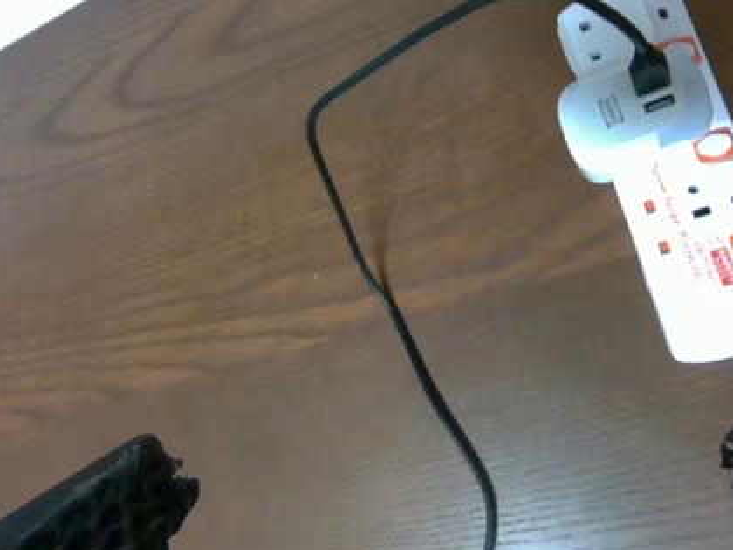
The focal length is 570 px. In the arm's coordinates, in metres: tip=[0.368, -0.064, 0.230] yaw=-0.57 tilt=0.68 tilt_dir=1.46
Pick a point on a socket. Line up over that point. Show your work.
Socket: pixel (702, 250)
Where the gripper would land: (578, 389)
Offset right in the picture ≈ 0.065 m
Offset up in the picture ≈ 0.070 m
Picture right, in the arm's axes = (cos(yaw), sin(yaw)) = (cos(-0.57), sin(-0.57)) = (0.842, -0.540)
Picture up, in the arm's axes = (-sin(yaw), cos(yaw)) = (0.540, 0.842)
Move = offset right × picture right + offset up × picture up = 0.065 × (0.842, -0.540) + 0.070 × (0.540, 0.842) = (0.093, 0.024) m
Target = tip + move = (0.368, -0.064) + (0.093, 0.024) = (0.461, -0.040) m
Distance to move = √(0.093² + 0.024²) = 0.096 m
Already lined up (within 0.02 m)? 0.096 ≥ 0.02, so no
